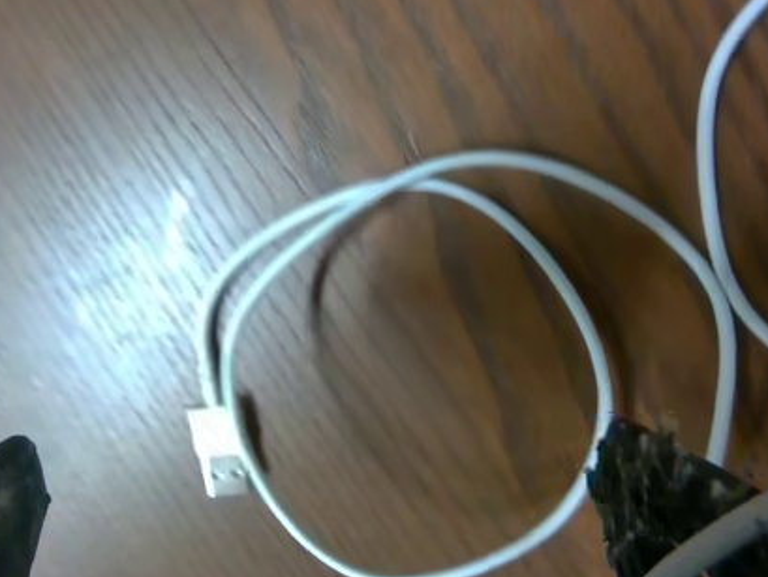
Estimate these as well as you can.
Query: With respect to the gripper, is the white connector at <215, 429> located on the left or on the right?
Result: For the white connector at <215, 429>, it's left.
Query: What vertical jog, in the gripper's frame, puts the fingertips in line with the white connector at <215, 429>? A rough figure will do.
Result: It's 0.04 m down in the gripper's frame.
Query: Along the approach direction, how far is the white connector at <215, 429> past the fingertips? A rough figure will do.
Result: 0.07 m along the approach axis.
